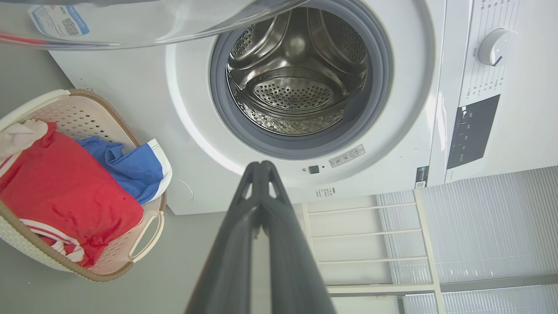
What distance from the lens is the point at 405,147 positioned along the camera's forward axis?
0.487 m

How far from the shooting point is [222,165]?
555 mm

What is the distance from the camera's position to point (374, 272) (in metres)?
1.873

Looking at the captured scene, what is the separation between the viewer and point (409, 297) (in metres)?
1.796

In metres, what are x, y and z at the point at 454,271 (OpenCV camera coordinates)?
(1.432, 0.942, 1.872)

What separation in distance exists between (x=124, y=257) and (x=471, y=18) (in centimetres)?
71.1

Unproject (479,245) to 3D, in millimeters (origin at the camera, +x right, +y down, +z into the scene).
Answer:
(1625, 720, 1852)

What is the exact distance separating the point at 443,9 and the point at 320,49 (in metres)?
0.429

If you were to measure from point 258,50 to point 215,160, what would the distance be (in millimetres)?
425

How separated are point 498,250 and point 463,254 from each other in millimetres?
265

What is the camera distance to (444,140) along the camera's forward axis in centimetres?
47.9

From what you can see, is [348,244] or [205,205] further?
[348,244]

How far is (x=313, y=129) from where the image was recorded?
1.805 ft

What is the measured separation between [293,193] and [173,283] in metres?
0.478

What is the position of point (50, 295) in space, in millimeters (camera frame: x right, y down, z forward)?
(-419, 255, 383)

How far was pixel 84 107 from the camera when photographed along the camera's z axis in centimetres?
39.1

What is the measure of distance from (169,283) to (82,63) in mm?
620

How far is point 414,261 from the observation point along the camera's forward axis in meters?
1.851

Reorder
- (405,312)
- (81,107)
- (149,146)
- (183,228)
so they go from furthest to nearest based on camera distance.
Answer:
(405,312)
(183,228)
(149,146)
(81,107)

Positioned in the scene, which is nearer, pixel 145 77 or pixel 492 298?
pixel 145 77

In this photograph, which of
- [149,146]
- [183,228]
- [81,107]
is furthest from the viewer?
[183,228]

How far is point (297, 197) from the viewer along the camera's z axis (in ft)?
1.961
